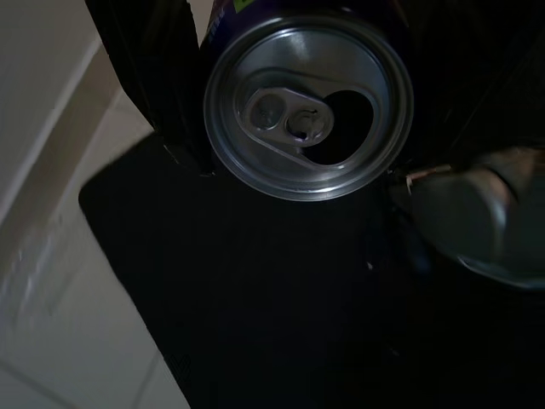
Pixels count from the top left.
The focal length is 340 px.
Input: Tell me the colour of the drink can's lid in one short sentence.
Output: The lid of the can is silver.
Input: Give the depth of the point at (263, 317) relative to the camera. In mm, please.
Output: around 567 millimeters
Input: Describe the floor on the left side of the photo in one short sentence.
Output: The floor is made of pale tiles.
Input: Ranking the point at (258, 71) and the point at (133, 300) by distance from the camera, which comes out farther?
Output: the point at (133, 300)
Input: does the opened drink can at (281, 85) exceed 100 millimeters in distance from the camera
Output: no
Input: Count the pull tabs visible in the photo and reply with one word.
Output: One
